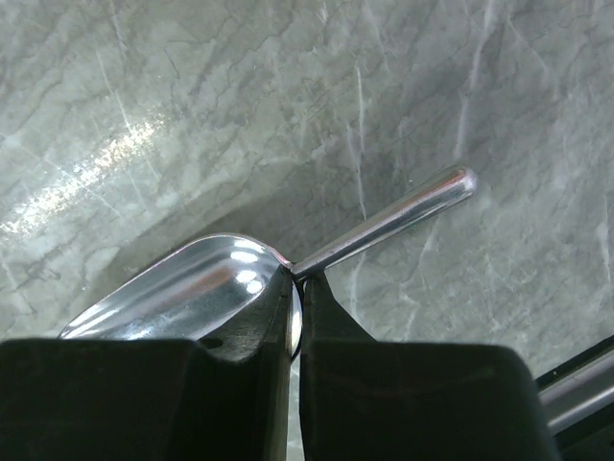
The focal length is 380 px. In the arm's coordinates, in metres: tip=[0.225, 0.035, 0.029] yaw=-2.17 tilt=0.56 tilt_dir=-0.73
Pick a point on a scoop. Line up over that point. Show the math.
Scoop: pixel (214, 278)
Spot straight below the gripper: (298, 253)
Error right in the picture ≈ -0.037 m
Error up in the picture ≈ -0.007 m
Picture right, in the arm's axes = (cos(yaw), sin(yaw)) = (cos(-2.17), sin(-2.17)) = (-0.564, -0.826)
Picture up, in the arm's axes = (-sin(yaw), cos(yaw)) = (0.826, -0.564)
Move = error right * picture right + error up * picture up = -0.037 * (-0.564, -0.826) + (-0.007) * (0.826, -0.564) = (0.015, 0.035) m
New position = tip + move = (0.225, 0.035) + (0.015, 0.035) = (0.240, 0.070) m
Length of the move = sqrt(0.015^2 + 0.035^2) = 0.038 m
Lined up before moving (within 0.02 m)? 0.038 >= 0.02, so no
